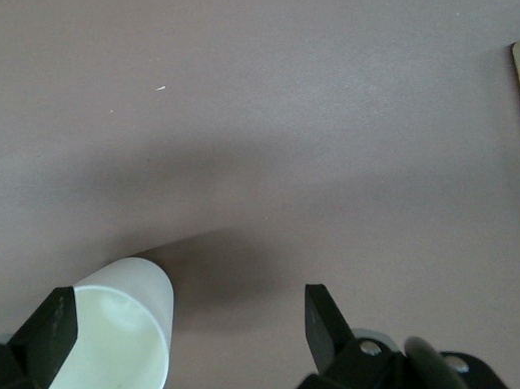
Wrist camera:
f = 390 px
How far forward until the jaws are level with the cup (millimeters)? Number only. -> 43
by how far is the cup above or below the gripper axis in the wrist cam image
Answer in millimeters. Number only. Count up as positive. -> -21
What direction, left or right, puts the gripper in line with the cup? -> left
